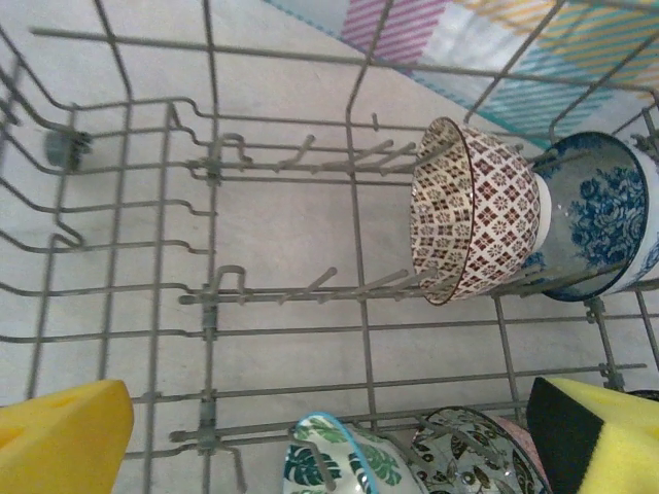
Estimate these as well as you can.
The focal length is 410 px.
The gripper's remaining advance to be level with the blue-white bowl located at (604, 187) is 8.6 inches.
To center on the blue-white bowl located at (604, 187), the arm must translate right.
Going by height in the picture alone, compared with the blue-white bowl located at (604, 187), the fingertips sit lower.
